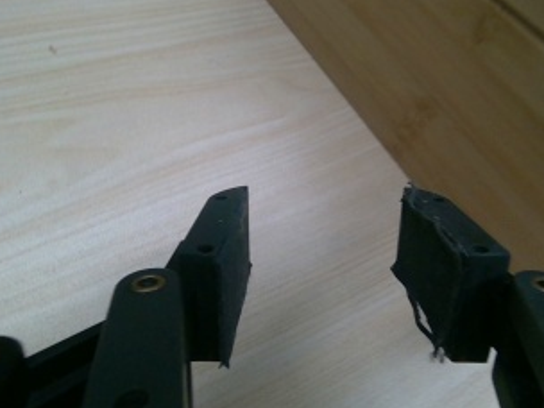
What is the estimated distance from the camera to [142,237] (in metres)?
0.137

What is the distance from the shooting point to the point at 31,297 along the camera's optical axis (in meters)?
0.123

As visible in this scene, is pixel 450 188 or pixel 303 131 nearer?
pixel 450 188

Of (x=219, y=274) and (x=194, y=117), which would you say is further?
(x=194, y=117)

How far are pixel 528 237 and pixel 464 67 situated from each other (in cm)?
5.8

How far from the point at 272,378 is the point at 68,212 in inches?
3.51

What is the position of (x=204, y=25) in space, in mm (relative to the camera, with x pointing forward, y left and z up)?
(198, 34, 91)

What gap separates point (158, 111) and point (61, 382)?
0.405 ft

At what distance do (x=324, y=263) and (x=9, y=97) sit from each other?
14.2cm

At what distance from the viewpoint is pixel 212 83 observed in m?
0.178

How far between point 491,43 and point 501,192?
47 mm

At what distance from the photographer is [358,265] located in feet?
0.460

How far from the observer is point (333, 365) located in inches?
4.80

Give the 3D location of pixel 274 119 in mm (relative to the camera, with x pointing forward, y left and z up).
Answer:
(171, -1, 37)

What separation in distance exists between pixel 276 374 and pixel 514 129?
0.339 feet

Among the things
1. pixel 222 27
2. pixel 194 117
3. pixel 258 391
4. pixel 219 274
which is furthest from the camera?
pixel 222 27

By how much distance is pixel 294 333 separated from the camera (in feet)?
0.413

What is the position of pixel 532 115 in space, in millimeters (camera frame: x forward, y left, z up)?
(106, -74, 25)

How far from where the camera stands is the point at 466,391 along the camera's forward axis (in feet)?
0.399

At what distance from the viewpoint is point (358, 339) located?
12.7cm

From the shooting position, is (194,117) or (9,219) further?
(194,117)

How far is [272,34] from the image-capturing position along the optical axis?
0.201 meters

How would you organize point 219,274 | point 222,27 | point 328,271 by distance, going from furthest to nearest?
point 222,27, point 328,271, point 219,274
